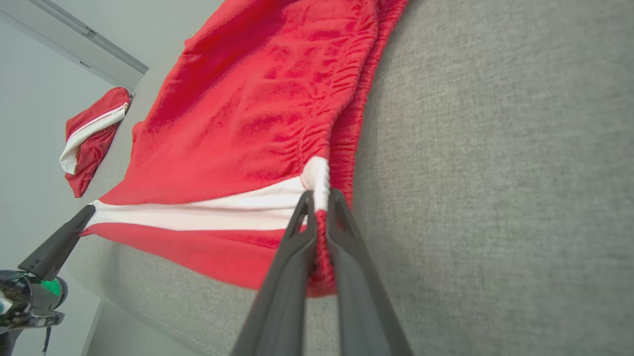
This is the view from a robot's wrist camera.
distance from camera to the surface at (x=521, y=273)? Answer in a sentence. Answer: From the viewpoint of this photo, the surface at (x=521, y=273) is 3.3 inches away.
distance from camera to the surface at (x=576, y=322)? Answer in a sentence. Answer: From the viewpoint of this photo, the surface at (x=576, y=322) is 2.9 inches away.
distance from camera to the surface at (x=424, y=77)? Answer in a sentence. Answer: From the viewpoint of this photo, the surface at (x=424, y=77) is 5.0 inches away.
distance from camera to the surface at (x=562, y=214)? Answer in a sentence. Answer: From the viewpoint of this photo, the surface at (x=562, y=214) is 3.2 inches away.
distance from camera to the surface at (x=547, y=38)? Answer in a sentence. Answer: From the viewpoint of this photo, the surface at (x=547, y=38) is 3.9 inches away.
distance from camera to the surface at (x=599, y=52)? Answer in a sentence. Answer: From the viewpoint of this photo, the surface at (x=599, y=52) is 3.5 inches away.
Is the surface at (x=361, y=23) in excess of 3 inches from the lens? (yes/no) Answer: Yes.
